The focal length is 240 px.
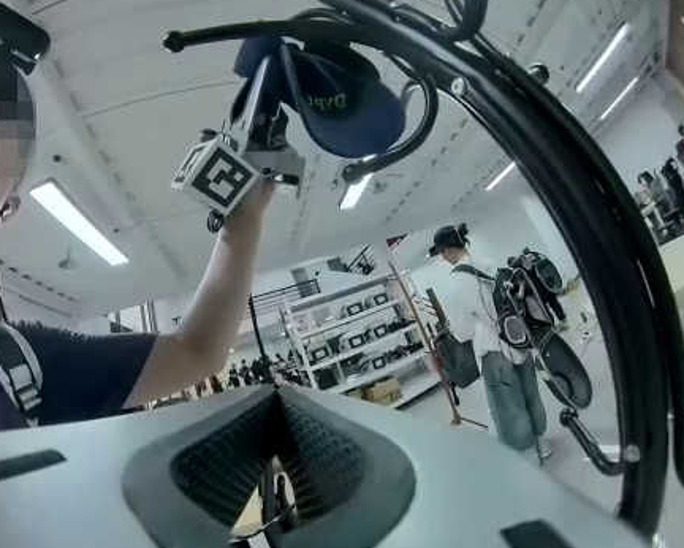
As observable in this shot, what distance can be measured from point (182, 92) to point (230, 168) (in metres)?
1.631

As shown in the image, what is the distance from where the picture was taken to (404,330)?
11.283 feet

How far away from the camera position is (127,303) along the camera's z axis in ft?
9.085

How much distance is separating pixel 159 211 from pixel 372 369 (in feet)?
10.700

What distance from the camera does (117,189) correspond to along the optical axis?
132.5cm

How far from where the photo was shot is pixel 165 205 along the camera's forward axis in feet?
6.095

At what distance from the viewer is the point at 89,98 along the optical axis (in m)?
0.733

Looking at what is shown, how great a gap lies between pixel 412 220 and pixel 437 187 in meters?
0.940

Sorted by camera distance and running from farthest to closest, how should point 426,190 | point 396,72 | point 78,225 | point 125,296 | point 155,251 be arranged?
point 426,190
point 125,296
point 155,251
point 396,72
point 78,225

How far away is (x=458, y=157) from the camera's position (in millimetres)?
3307

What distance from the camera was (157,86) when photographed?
0.969 m

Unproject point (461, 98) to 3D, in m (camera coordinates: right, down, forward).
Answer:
(0.092, -0.123, 0.149)

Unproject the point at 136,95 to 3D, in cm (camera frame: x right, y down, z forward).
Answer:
(-120.3, -115.5, 93.2)

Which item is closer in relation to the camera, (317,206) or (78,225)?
(78,225)

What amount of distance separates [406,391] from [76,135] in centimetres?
427.1

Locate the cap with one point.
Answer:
(333, 95)

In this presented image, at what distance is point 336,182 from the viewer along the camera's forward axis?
2.706 m

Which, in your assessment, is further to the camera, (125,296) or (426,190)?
(426,190)
